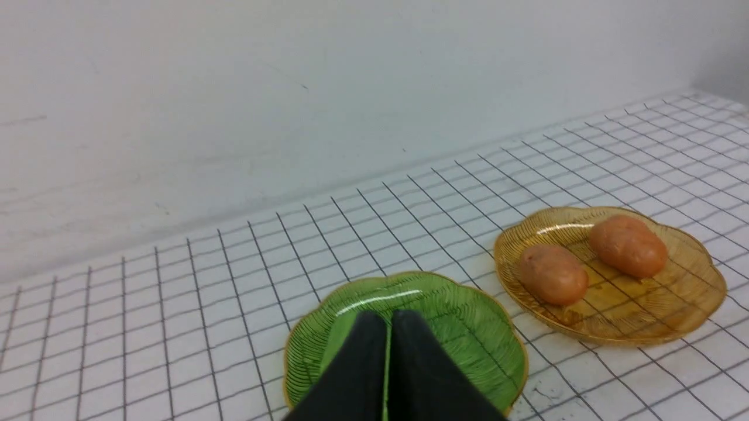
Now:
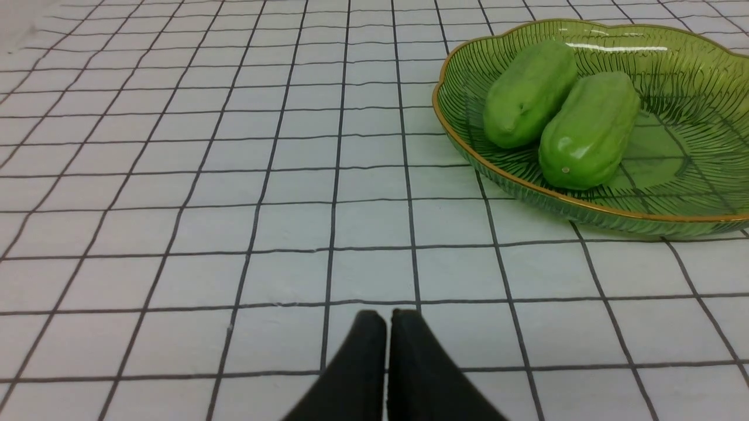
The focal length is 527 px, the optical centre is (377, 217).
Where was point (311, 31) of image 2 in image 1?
[171, 319]
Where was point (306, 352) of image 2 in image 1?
out of view
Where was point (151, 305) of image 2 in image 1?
out of view
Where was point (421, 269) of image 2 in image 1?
out of view
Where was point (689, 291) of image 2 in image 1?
out of view
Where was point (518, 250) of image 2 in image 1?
out of view
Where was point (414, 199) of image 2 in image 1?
out of view
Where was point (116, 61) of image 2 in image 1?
[9, 404]
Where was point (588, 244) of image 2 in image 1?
out of view
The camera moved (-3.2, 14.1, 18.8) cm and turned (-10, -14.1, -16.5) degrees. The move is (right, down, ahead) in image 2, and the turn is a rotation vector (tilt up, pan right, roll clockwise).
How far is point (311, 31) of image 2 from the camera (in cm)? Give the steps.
In image 1: (171, 319)
Lens distortion: small
Without the rotation = (171, 319) rotated by (10, 14.1, 16.5) degrees = (304, 183)
Disparity in y = 183 - 31 = 152 px
Pixels from centre = 183 - 217 = -34 px
Depth = (focal length × move down - pixels from centre × move ahead) / disparity = (527 × 14.1 - (-34) × 18.8) / 152 = (7430.7 - (-639.2)) / 152 = 8069.9 / 152 = 53.1 cm
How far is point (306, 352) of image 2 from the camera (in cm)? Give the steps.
In image 1: out of view, so can't triangulate
Depth by eye ≈ 25.6 cm
